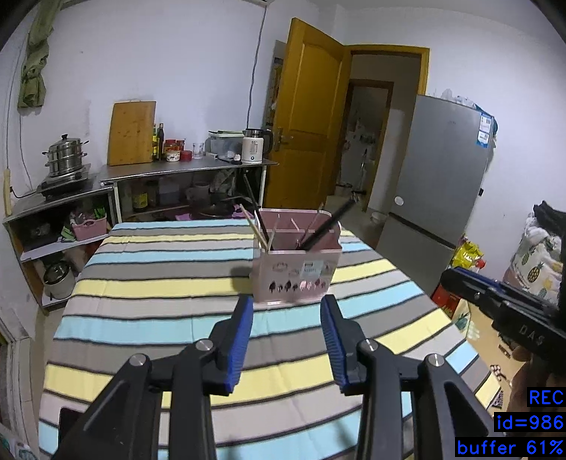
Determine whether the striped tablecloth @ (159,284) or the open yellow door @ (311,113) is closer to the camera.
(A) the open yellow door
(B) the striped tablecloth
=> (B)
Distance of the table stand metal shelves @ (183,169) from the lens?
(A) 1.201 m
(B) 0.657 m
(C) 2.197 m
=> (A)
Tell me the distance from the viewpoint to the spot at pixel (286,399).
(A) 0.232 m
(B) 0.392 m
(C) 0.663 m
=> (A)
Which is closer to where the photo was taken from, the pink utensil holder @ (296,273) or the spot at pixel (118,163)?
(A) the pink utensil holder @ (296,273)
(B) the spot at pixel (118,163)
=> (A)
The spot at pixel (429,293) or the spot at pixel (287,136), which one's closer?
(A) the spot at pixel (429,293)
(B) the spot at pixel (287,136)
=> (A)
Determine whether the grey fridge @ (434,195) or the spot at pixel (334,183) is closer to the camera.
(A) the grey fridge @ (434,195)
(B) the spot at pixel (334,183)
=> (A)
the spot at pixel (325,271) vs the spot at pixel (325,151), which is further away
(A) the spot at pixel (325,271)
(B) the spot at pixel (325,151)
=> (B)
